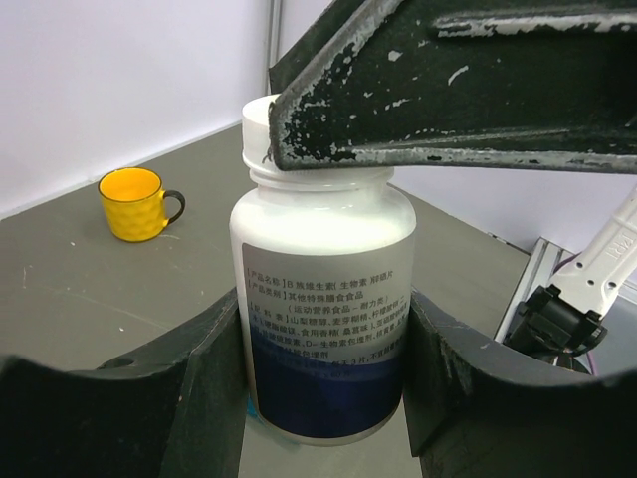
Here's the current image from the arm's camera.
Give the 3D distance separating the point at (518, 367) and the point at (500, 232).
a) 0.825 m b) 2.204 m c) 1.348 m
a)

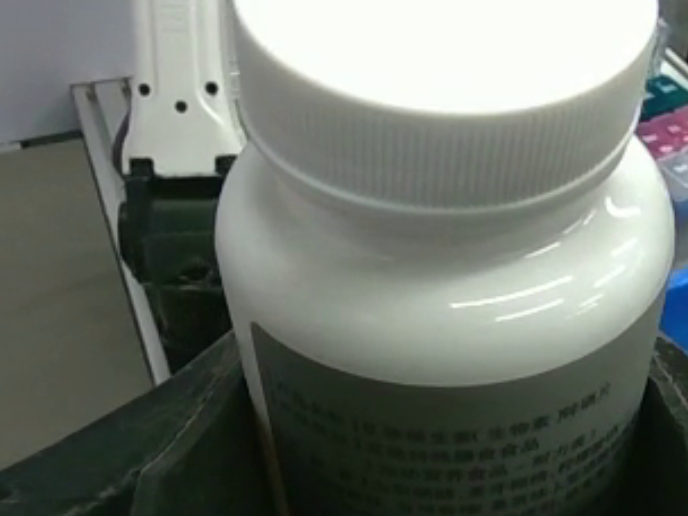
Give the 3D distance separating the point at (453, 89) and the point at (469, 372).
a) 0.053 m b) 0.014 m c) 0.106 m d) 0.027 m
d)

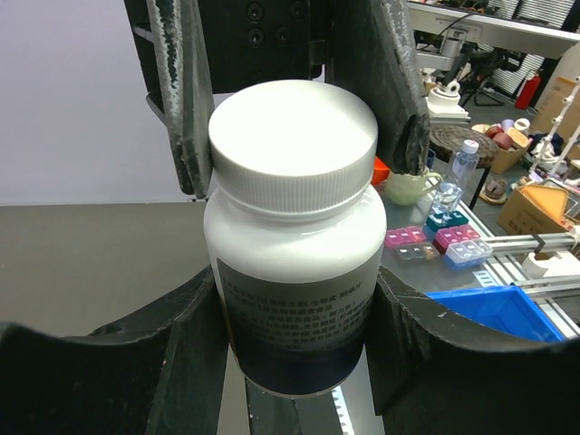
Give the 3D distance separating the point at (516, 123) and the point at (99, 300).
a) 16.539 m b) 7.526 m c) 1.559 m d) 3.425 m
d)

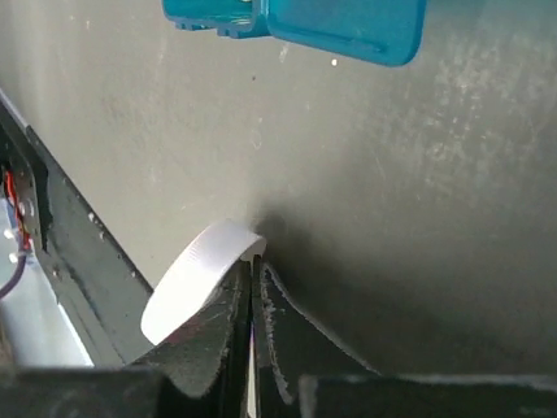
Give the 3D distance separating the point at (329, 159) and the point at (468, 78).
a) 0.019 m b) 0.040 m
b)

